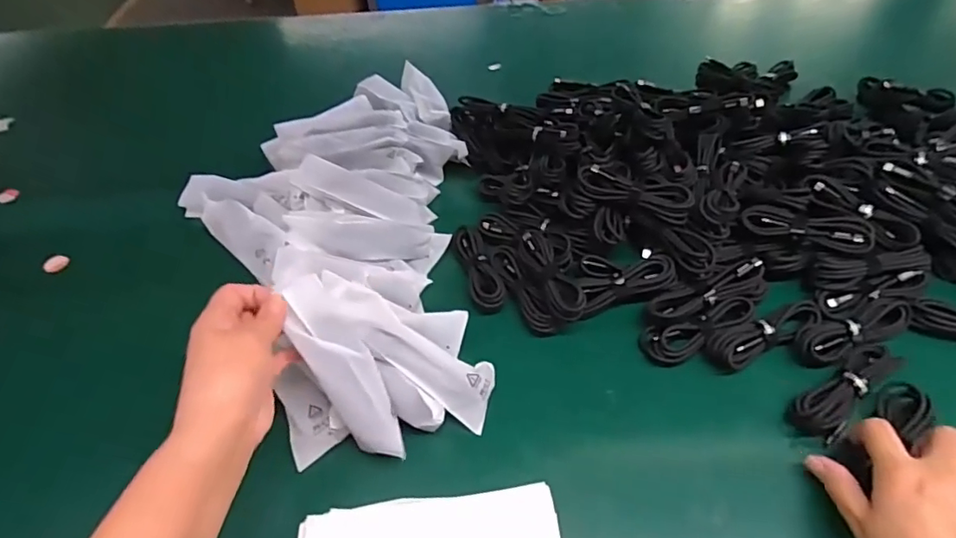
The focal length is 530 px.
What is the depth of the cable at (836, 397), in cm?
42.9
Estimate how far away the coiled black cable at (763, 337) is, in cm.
47.0
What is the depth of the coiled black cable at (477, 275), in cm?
53.8
